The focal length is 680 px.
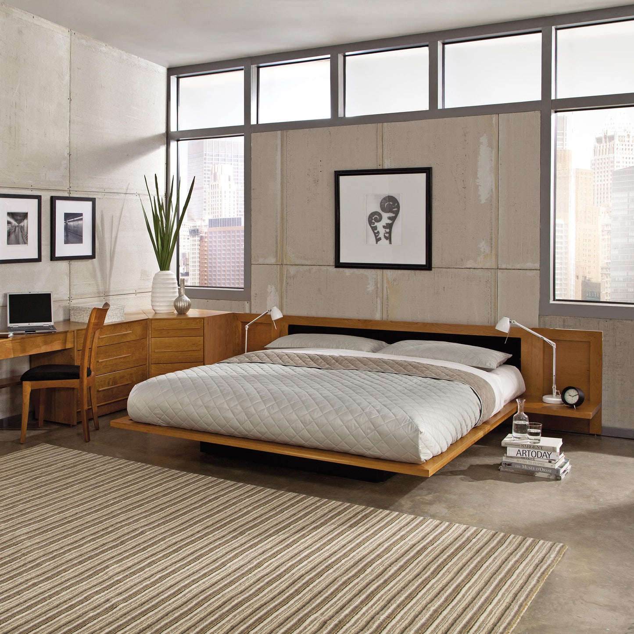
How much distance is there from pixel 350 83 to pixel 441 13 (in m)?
1.07

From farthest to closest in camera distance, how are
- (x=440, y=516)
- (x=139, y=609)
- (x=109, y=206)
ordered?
1. (x=109, y=206)
2. (x=440, y=516)
3. (x=139, y=609)

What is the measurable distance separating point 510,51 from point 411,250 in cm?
166

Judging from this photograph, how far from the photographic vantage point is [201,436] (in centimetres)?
397

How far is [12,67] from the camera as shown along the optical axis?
16.1 feet

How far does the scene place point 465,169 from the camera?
5266mm

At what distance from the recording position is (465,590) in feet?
8.50

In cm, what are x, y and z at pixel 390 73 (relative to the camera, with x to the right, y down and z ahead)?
(60, -198, 555)

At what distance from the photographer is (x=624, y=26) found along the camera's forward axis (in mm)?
4770

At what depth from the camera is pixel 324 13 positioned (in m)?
4.90

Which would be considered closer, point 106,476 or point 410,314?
point 106,476

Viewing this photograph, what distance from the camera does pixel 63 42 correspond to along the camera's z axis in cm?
531

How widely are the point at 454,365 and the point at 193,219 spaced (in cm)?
312

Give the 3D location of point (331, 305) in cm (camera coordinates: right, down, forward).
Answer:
(12, -10, 584)

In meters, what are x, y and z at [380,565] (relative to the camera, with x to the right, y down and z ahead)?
(0.26, 1.03, 2.81)

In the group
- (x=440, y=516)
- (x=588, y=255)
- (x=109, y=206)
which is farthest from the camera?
(x=109, y=206)

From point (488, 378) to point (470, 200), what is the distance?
5.05 feet

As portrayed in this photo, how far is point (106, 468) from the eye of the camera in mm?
4055

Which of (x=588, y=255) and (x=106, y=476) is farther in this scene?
(x=588, y=255)

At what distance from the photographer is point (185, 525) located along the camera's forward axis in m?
3.22

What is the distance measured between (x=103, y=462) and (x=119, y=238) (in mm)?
2486

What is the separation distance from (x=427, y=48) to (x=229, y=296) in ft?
8.94
